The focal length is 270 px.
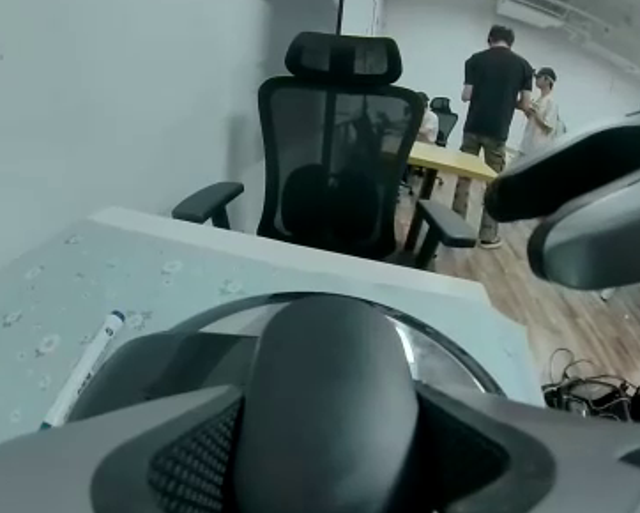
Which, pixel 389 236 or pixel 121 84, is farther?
pixel 389 236

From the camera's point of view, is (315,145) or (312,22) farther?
(312,22)

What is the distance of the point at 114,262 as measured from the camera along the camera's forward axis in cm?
27.3

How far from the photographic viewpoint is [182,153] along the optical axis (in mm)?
653

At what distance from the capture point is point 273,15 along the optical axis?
865mm

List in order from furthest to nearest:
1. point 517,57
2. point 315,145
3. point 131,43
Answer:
1. point 517,57
2. point 315,145
3. point 131,43

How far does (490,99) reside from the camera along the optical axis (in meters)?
1.616

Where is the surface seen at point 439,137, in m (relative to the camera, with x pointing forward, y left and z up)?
(3.300, -1.636, 1.654)

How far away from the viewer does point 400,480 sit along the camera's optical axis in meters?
0.074

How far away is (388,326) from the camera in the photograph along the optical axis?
0.117 m

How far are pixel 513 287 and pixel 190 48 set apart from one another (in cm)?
211.9

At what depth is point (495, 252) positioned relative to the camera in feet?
6.585

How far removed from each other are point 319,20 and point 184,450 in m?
1.984

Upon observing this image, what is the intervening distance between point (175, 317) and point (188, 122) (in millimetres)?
638

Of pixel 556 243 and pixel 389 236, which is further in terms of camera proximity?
pixel 389 236

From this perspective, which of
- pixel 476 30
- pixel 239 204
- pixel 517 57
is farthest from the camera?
pixel 476 30

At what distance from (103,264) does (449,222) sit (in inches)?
23.75

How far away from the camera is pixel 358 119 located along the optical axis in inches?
30.33

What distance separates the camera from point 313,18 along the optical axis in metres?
1.253

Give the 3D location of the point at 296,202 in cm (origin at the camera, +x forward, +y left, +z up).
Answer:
(86.6, 7.9, 17.8)

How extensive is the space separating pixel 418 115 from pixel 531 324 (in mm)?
1380

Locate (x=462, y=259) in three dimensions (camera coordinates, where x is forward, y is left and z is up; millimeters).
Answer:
(1862, -1073, -21)
